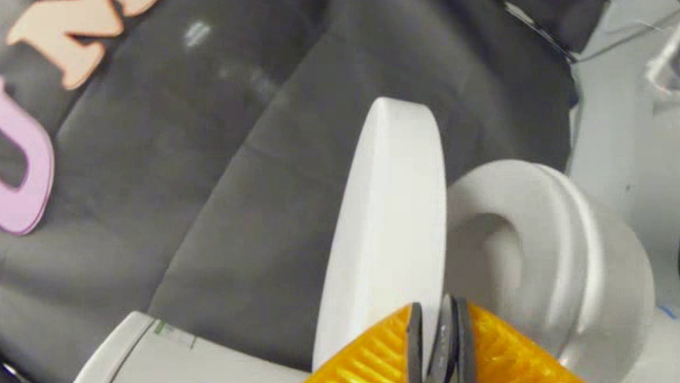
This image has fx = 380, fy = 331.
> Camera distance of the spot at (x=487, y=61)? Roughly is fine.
30 in
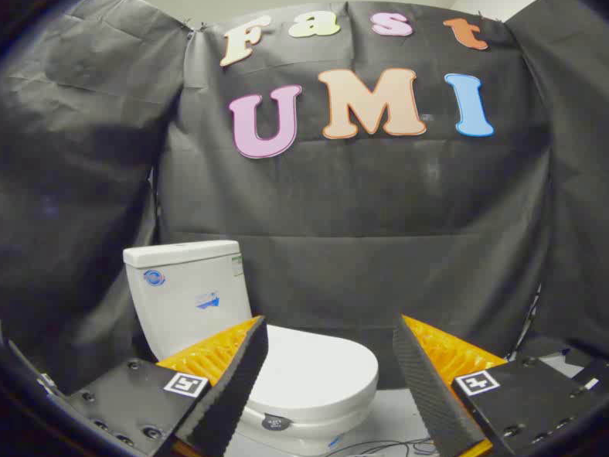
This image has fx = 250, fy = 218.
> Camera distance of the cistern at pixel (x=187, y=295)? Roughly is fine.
22 in
